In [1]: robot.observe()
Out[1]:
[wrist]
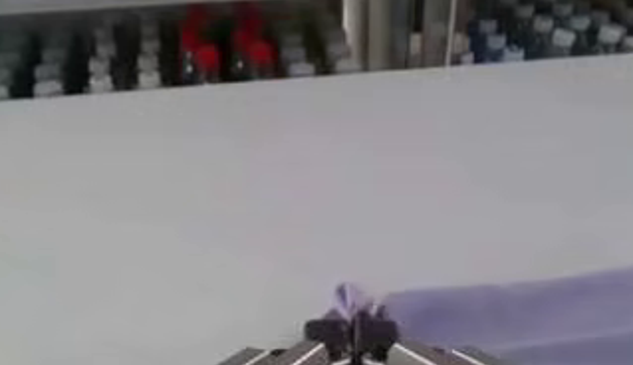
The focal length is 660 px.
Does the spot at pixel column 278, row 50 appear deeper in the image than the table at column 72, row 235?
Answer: Yes.
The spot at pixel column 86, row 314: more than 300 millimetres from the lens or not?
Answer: No.
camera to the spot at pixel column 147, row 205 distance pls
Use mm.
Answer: 291 millimetres.
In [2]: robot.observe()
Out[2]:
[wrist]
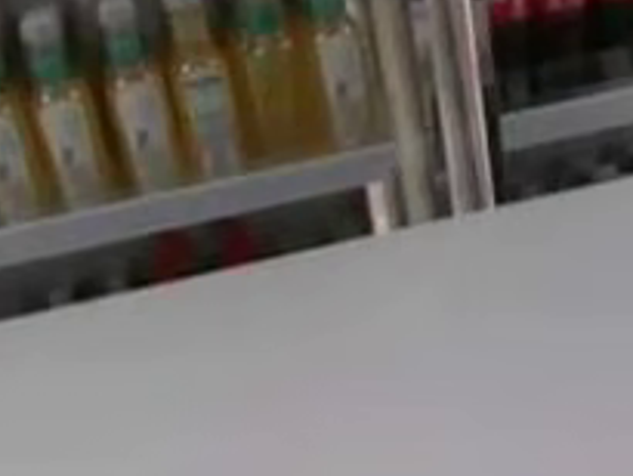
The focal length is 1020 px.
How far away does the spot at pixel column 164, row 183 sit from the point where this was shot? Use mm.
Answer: About 1095 millimetres.
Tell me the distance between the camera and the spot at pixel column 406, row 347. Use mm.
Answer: Roughly 446 millimetres from the viewpoint.
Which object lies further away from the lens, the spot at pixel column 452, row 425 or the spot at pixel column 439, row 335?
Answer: It's the spot at pixel column 439, row 335.
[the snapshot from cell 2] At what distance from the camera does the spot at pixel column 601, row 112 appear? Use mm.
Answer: Looks like 1145 millimetres.
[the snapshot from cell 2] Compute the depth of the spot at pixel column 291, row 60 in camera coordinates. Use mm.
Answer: About 1104 millimetres.
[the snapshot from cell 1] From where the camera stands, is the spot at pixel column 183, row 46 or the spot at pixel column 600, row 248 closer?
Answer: Pretty sure it's the spot at pixel column 600, row 248.
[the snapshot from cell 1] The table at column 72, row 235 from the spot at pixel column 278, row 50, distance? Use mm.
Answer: It comes to 811 millimetres.
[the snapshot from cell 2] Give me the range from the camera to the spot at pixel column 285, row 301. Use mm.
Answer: Around 521 millimetres.
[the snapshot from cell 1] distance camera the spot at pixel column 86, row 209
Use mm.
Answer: About 288 millimetres.
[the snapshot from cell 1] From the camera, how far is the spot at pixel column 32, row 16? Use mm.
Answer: It's roughly 1066 millimetres from the lens.
